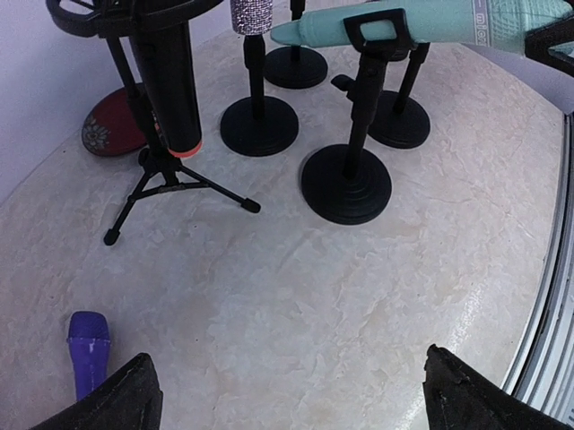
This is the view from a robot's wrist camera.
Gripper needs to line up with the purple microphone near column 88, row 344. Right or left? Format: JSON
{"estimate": "left"}
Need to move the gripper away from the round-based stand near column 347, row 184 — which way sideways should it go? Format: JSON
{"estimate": "left"}
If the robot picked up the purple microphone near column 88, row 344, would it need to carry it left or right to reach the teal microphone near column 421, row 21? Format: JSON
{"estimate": "right"}
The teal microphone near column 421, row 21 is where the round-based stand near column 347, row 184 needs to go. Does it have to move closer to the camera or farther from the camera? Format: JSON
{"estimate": "closer"}
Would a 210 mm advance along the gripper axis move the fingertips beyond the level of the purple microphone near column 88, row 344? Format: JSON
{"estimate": true}
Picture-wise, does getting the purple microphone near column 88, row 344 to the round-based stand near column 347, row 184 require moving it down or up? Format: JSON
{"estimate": "up"}
